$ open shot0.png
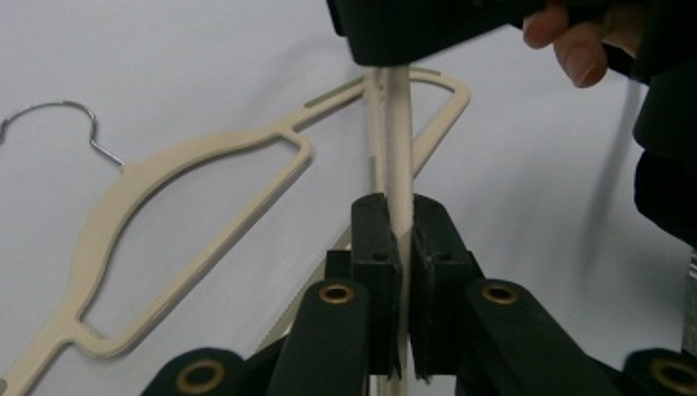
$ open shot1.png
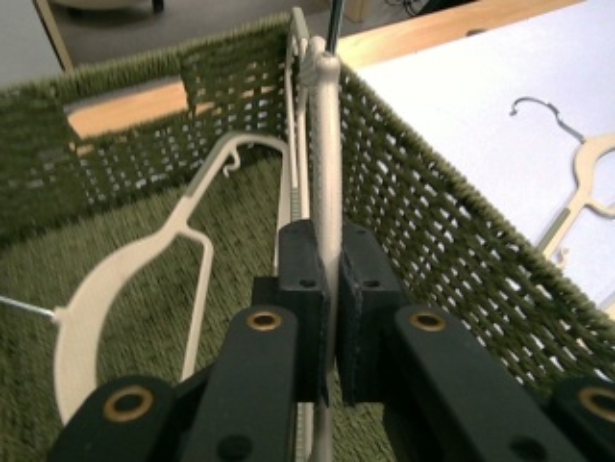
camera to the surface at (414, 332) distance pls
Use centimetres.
Roughly 6.8cm
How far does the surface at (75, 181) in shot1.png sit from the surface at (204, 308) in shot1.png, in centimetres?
Roughly 13.9cm
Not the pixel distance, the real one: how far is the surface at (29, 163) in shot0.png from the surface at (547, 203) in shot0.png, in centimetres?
Roughly 29.9cm
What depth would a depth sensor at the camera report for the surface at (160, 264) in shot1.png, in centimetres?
Roughly 30.4cm
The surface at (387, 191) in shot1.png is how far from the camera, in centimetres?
Roughly 28.0cm
